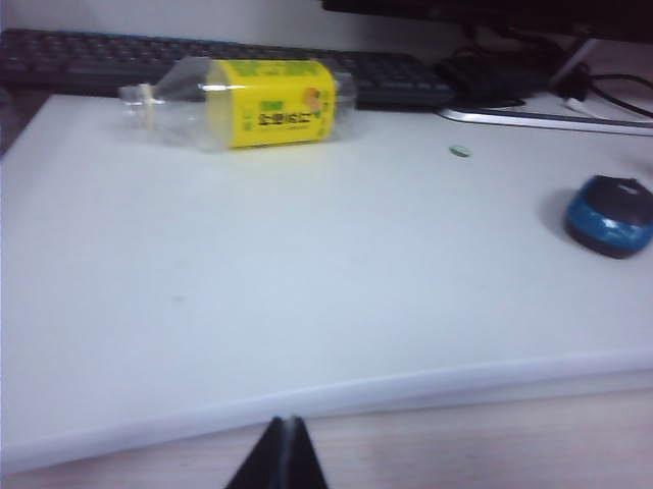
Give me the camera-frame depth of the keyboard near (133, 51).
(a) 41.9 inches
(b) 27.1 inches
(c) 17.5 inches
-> (c)
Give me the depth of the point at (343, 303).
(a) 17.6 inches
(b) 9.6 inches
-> (b)
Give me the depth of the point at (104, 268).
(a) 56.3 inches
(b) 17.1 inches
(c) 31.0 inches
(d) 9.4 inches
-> (d)
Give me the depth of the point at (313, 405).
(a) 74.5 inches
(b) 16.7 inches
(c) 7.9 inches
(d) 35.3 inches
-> (c)
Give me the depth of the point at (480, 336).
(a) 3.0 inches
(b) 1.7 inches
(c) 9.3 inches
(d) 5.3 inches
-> (c)
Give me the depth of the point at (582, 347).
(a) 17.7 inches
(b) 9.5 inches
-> (b)
